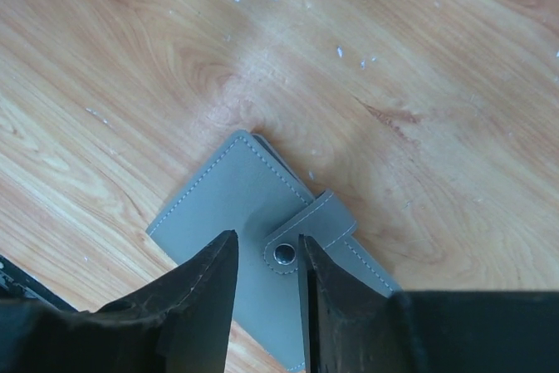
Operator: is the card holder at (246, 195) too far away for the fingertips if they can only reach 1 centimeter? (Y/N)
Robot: Y.
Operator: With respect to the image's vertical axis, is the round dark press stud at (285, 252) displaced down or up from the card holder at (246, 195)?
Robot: Down.
